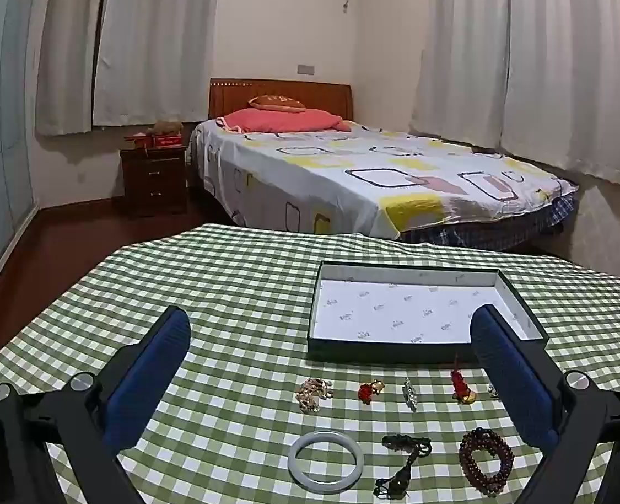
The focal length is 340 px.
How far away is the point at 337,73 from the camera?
9.493 feet

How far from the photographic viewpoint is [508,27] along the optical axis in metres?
1.472

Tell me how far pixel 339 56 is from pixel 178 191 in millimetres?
1953

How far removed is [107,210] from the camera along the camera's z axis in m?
2.236

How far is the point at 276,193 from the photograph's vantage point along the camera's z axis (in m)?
1.237

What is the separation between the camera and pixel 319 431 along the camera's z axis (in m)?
0.309

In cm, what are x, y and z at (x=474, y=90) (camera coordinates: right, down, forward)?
(103.4, -100.0, 178.0)

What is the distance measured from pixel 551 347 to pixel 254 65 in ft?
9.230

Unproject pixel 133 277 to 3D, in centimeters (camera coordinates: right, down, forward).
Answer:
(-32.0, 5.3, 55.7)

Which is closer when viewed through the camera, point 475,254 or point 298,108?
point 475,254

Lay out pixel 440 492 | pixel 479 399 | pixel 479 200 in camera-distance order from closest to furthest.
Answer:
pixel 440 492 → pixel 479 399 → pixel 479 200

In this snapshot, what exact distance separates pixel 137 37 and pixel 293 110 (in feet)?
4.354

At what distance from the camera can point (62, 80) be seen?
1.681 m

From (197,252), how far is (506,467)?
2.057ft

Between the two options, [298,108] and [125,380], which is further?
[298,108]

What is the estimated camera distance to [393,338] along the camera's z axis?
450 millimetres

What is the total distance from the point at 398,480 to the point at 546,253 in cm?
195.5

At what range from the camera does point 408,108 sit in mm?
2460

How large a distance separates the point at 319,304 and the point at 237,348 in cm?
15.4

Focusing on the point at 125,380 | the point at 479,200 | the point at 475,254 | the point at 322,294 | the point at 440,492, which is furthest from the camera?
the point at 479,200

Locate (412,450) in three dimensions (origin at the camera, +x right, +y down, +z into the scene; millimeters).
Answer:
(96, 198, 284)

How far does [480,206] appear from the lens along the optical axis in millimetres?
998
